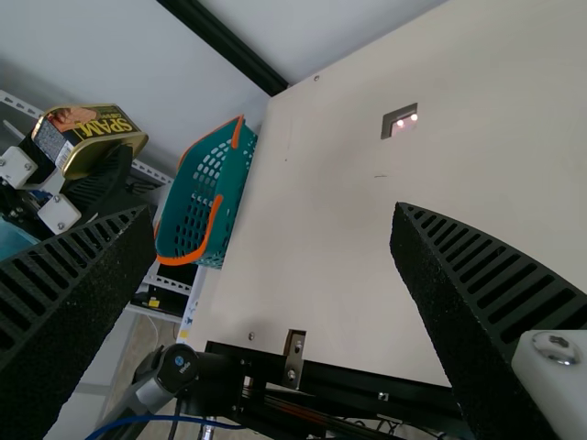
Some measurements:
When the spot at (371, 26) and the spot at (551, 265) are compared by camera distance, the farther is the spot at (371, 26).
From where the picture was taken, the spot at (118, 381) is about two hundred sixty centimetres away.
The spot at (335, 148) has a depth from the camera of sixty-six centimetres.
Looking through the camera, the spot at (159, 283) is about one hundred thirty-two centimetres away.
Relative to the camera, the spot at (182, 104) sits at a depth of one hundred nine centimetres.
